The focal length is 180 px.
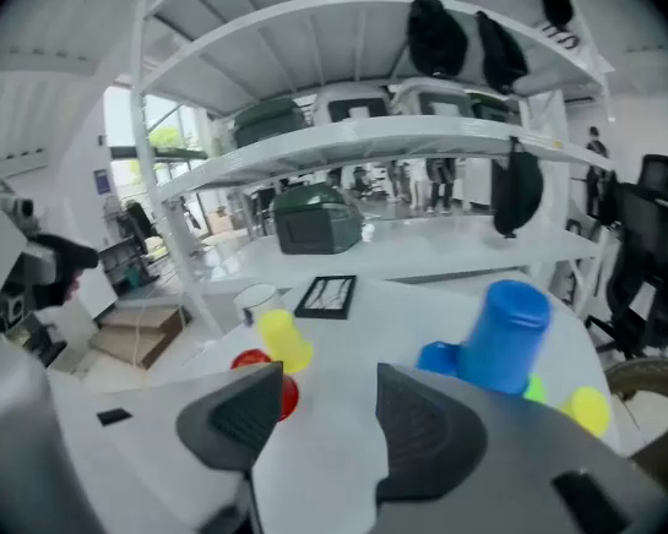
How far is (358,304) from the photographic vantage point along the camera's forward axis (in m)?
0.370

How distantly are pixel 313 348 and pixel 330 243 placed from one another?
41.3 centimetres

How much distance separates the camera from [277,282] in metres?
0.566

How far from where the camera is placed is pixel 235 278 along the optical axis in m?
0.600

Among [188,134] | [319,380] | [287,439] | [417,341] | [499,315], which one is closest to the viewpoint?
[499,315]

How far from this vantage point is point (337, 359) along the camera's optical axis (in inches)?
10.12

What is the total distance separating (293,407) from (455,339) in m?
0.250

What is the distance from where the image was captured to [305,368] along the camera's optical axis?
250 mm

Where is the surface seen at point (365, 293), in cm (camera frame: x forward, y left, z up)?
(40.2, -7.0, -5.8)

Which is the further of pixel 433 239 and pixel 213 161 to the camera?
pixel 433 239

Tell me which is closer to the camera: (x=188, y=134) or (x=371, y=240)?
(x=371, y=240)

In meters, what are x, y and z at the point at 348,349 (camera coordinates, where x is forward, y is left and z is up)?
(0.271, -0.023, -0.128)

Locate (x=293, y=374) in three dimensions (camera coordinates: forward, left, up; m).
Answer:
(0.243, 0.059, -0.156)

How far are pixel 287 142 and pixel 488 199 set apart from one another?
3.789m

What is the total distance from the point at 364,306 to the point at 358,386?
0.551 feet

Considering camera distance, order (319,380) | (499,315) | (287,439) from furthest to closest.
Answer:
(319,380) > (287,439) > (499,315)

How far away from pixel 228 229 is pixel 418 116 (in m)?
5.093

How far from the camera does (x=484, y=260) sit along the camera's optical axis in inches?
19.43

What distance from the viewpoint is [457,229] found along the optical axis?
75.3 cm

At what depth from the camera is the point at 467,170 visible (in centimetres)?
264.0

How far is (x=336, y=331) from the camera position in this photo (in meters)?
0.312

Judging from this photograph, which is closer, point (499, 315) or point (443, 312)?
point (499, 315)

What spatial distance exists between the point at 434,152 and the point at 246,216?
1.175m
